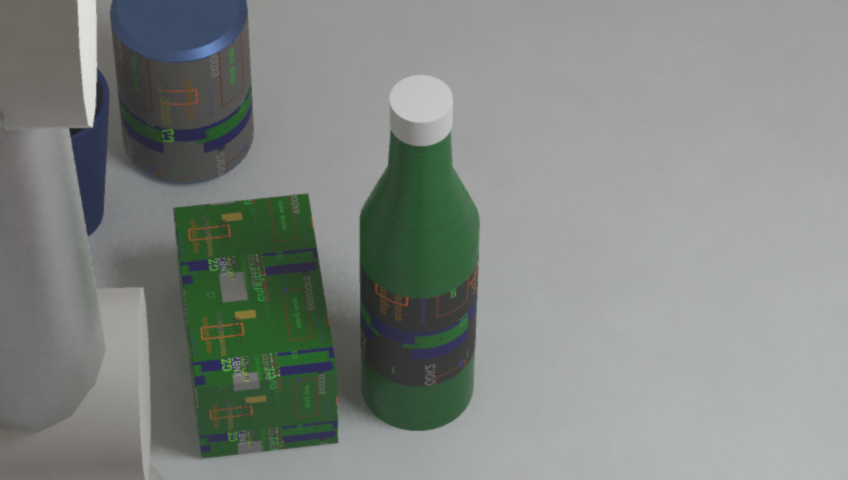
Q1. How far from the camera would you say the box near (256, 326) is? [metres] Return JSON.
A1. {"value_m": 1.60}

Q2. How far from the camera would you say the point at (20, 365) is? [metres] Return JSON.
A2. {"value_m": 1.35}

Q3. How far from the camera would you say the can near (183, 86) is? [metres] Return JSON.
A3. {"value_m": 1.67}

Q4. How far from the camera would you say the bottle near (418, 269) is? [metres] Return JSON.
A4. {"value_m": 1.53}

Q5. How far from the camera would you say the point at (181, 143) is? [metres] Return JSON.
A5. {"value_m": 1.70}

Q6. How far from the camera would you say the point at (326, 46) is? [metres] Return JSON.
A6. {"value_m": 1.80}

